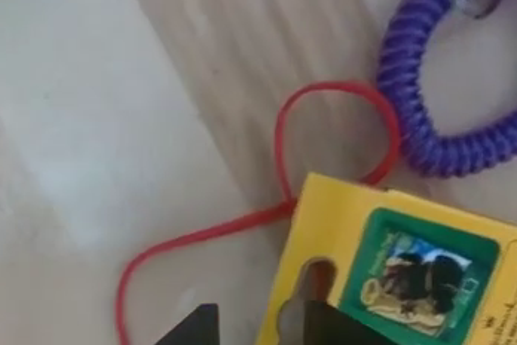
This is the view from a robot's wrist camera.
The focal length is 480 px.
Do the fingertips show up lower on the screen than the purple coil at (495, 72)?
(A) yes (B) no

A

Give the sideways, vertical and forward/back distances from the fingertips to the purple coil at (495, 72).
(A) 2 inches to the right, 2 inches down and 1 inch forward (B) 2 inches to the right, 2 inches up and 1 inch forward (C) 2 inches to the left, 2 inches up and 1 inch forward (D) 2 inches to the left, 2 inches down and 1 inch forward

B

